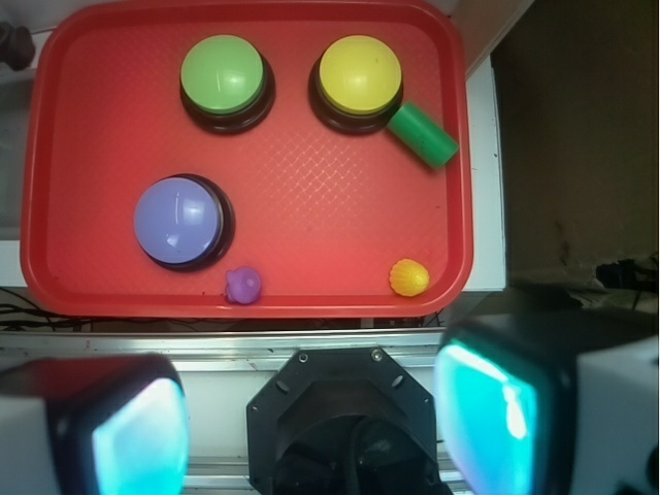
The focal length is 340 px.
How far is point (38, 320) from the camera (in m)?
0.30
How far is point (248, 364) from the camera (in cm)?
29.6
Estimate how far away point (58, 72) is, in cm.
30.7
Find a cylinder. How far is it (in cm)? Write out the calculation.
Pixel: (423, 135)
Edge pixels: (397, 112), (449, 159)
Apparent span = sqrt((449 - 397)^2 + (159 - 112)^2) = 70 px
Real span ≈ 6.0 cm
Distance = focal length * real span / apparent span = 340 * 6.0 / 70 = 29.1 cm
